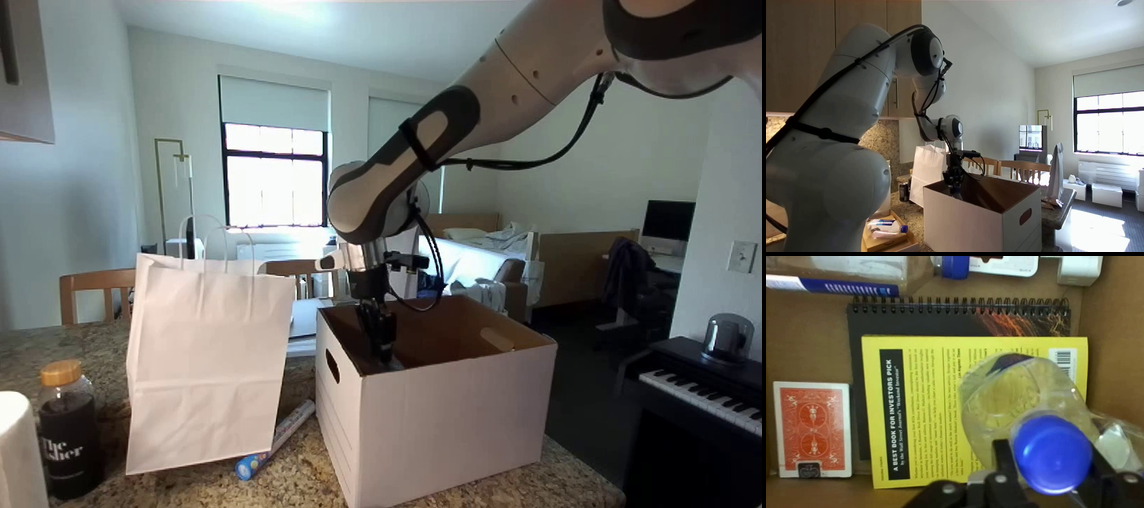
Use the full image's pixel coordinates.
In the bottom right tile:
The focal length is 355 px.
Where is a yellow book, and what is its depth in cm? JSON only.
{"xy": [925, 450], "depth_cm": 33.3}
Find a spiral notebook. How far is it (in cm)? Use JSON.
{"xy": [940, 321], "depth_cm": 34.1}
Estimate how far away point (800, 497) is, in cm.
30.0
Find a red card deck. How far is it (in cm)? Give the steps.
Pixel: (812, 429)
Edges: (810, 382), (815, 478)
Size in the image = sqrt((815 - 810)^2 + (478 - 382)^2) = 96 px
Actual size ≈ 9.1 cm
Depth = focal length * actual size / size in the image = 355 * 9.1 / 96 = 33.7 cm
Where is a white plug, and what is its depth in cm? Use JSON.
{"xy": [1079, 270], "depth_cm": 31.3}
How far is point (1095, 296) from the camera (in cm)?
34.9
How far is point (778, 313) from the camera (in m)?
0.323
